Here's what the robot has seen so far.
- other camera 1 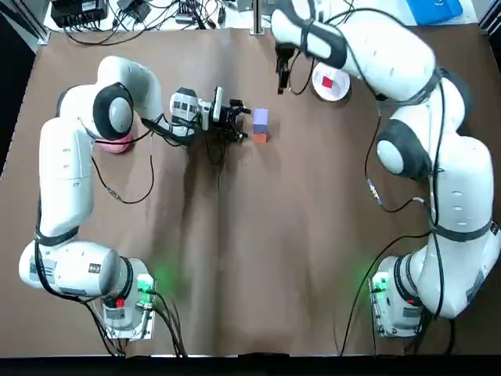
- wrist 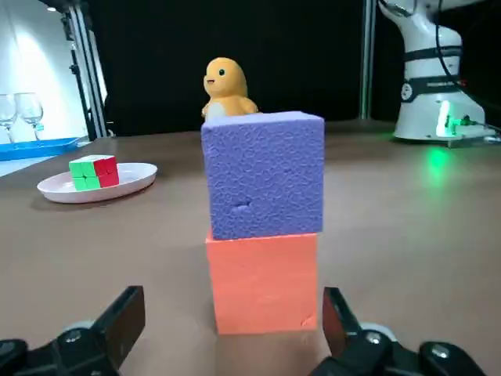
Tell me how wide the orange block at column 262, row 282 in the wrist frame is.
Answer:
roughly 5.9 cm
